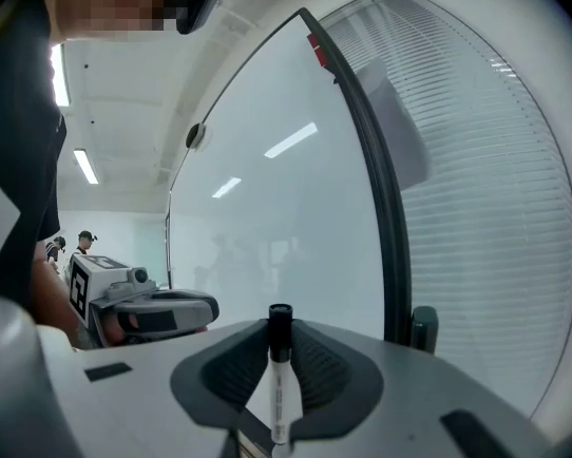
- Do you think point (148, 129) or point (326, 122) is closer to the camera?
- Point (326, 122)
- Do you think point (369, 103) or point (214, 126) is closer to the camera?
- Point (369, 103)
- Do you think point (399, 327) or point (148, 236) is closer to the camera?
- Point (399, 327)
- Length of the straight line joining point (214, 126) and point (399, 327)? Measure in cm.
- 60.8 cm
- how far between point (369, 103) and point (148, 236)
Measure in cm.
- 487.2 cm
